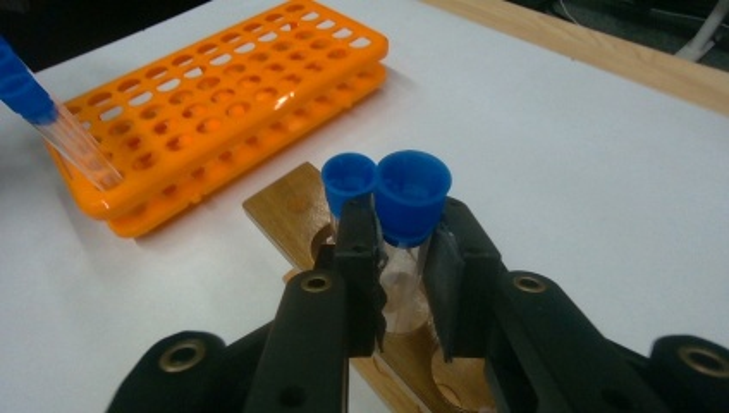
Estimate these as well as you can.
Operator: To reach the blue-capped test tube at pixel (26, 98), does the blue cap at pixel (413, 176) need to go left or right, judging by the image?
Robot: left
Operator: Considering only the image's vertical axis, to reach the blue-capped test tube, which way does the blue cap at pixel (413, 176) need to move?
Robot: up
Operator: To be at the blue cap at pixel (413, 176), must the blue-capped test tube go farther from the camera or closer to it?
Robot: closer
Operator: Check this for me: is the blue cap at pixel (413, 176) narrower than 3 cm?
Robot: yes
